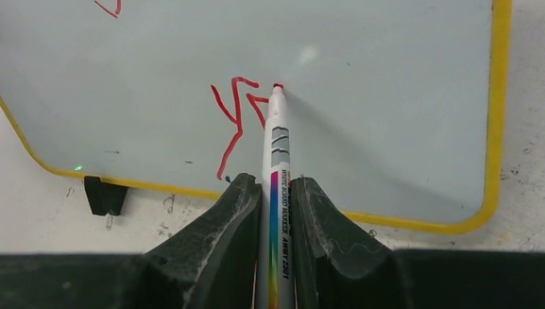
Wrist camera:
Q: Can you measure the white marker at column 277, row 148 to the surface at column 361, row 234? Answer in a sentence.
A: Taking depth into account, the white marker at column 277, row 148 and the surface at column 361, row 234 are 0.069 m apart.
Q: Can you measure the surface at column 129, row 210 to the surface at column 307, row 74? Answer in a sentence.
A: Taking depth into account, the surface at column 129, row 210 and the surface at column 307, row 74 are 0.209 m apart.
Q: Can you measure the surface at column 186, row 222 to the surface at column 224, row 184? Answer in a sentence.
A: Taking depth into account, the surface at column 186, row 222 and the surface at column 224, row 184 are 0.063 m apart.
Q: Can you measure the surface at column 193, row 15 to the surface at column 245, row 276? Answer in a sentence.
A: Taking depth into account, the surface at column 193, row 15 and the surface at column 245, row 276 are 0.145 m apart.
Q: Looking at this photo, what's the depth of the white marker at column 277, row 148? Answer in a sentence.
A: The distance from the camera to the white marker at column 277, row 148 is 0.153 m.
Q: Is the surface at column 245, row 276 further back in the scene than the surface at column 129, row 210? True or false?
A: false
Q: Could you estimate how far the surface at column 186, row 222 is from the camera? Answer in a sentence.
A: The surface at column 186, row 222 lies at roughly 0.301 m from the camera.
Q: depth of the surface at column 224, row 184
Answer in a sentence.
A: The distance between the lens and the surface at column 224, row 184 is 0.256 m.
